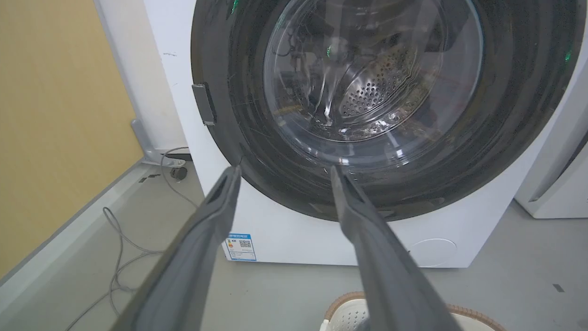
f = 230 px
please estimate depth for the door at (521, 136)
31.1 cm
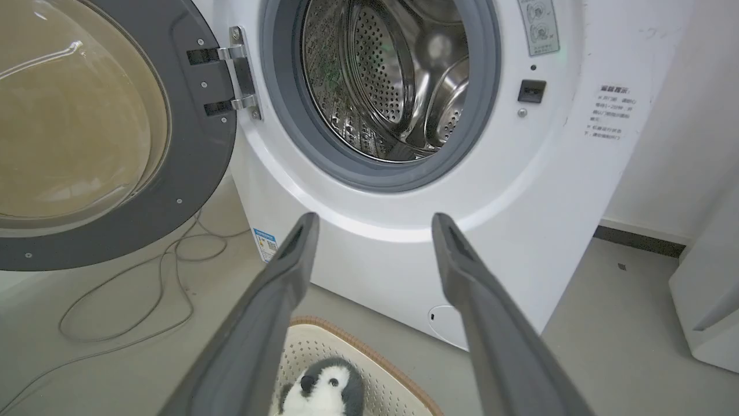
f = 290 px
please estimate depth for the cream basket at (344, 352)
43.2 cm
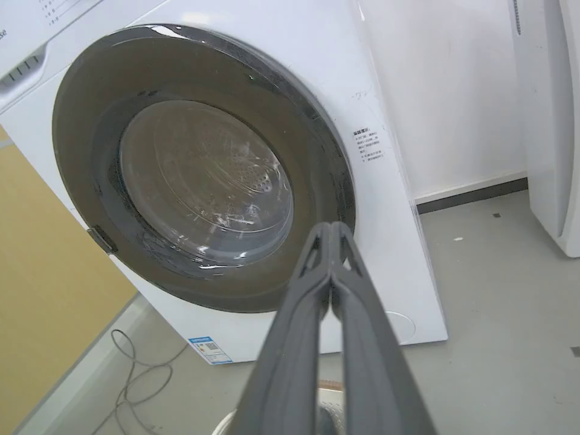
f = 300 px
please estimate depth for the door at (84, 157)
49.5 cm
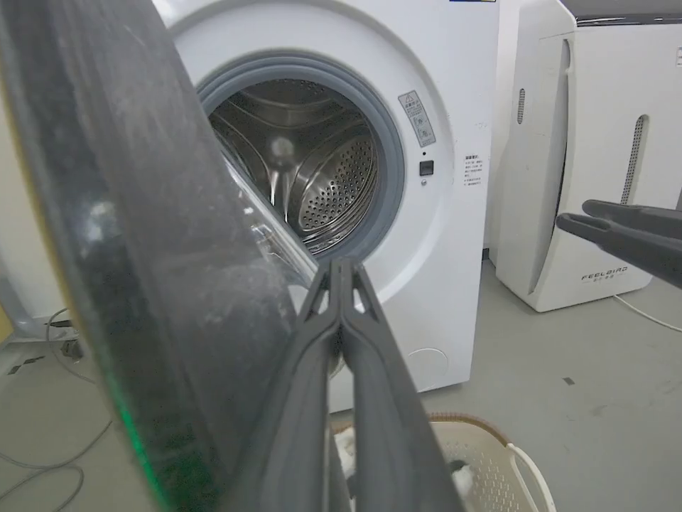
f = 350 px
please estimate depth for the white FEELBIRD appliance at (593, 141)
70.2 cm
